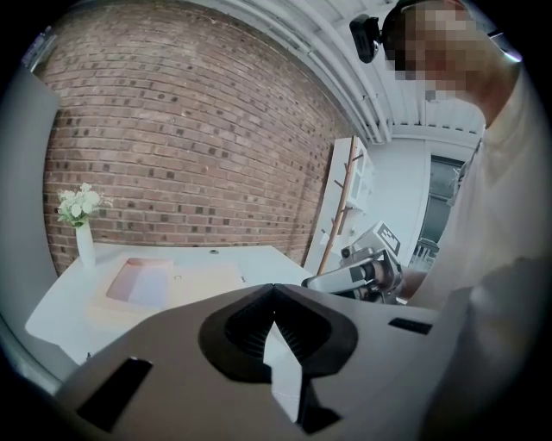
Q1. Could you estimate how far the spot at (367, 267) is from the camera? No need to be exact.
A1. 15 centimetres.

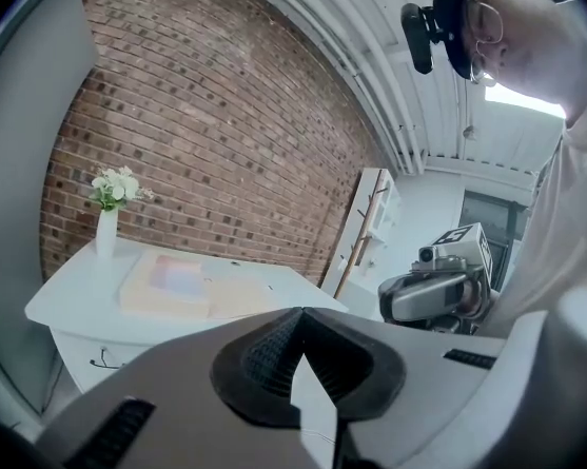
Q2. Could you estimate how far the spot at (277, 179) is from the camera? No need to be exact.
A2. 105 centimetres.

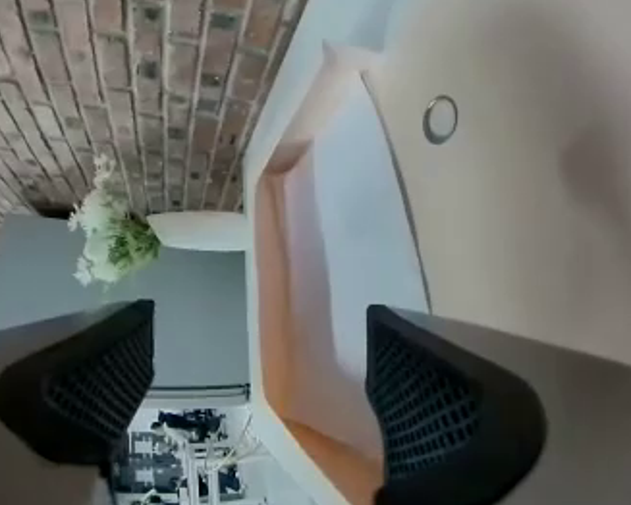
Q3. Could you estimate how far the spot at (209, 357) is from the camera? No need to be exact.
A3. 85 centimetres.

